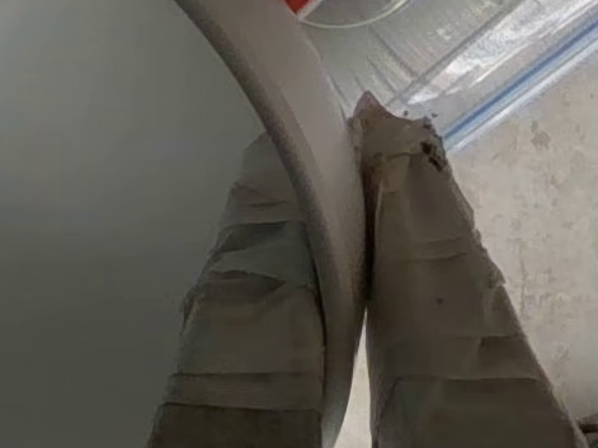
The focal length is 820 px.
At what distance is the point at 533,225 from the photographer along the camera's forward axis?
0.700 meters

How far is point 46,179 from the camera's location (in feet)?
0.567

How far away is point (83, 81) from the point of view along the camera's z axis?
0.160 m

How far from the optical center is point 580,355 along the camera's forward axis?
2.415ft

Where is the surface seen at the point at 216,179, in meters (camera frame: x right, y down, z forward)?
(-0.017, -0.009, 0.161)

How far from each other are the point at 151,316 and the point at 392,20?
22.8 cm

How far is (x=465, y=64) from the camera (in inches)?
13.88

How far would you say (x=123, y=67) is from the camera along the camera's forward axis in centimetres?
15.7

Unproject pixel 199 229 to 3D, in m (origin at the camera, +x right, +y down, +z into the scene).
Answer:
(-0.021, 0.001, 0.166)

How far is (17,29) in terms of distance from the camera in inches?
6.09

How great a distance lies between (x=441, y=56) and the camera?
355mm

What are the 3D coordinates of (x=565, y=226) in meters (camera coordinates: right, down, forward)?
(0.222, 0.002, 0.692)

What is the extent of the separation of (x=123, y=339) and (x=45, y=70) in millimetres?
58

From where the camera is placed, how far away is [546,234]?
0.699 m
